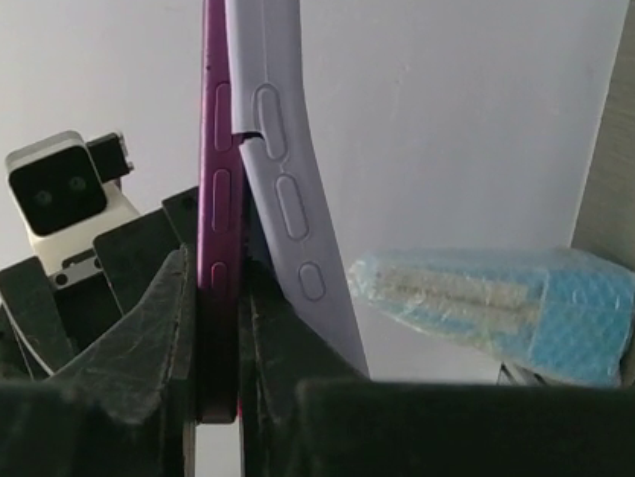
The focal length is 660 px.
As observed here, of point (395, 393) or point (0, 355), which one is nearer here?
point (395, 393)

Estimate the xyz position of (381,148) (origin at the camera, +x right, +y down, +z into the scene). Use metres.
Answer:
(0.066, -0.096, 0.710)

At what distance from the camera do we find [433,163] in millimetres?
720

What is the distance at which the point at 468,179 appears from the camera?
2.388 ft

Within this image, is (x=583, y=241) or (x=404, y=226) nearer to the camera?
(x=583, y=241)

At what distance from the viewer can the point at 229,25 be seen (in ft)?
0.338

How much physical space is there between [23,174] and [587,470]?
1.032 feet

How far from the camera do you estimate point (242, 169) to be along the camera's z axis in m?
0.111

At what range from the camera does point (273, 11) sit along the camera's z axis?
103 mm

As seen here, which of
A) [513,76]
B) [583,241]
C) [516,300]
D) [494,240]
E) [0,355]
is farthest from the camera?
[494,240]

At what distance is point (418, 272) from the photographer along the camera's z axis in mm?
564

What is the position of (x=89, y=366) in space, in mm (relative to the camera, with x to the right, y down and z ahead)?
(-30, 17, 84)

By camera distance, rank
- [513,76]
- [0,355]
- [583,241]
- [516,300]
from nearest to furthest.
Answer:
[0,355]
[516,300]
[583,241]
[513,76]

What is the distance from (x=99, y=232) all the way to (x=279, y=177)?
0.777 ft

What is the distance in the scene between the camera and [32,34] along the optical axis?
0.643m

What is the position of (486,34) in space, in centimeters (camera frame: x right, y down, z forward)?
(16.9, -20.8, 68.2)

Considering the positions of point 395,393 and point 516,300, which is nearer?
point 395,393

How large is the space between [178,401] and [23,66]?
67.6 cm

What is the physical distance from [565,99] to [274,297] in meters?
0.669

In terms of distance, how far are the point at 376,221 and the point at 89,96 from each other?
0.338 m

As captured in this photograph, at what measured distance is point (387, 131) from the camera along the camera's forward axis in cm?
70.5

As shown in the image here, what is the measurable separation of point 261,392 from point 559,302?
0.513m

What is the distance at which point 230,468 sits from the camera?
80.4 cm
